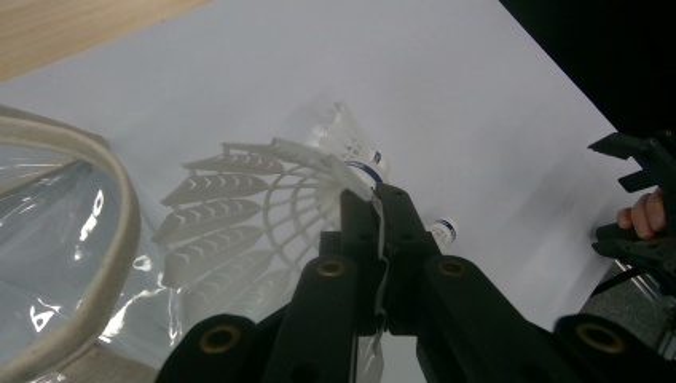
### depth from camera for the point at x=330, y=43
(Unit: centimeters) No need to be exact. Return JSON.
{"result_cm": 39}

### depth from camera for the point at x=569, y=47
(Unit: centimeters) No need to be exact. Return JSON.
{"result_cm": 50}

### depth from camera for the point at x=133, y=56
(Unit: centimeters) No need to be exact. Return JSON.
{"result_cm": 32}

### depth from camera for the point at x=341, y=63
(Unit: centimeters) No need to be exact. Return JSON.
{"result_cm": 38}

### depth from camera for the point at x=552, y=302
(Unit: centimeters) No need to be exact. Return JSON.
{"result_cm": 36}

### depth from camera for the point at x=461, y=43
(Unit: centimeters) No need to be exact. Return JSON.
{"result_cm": 44}

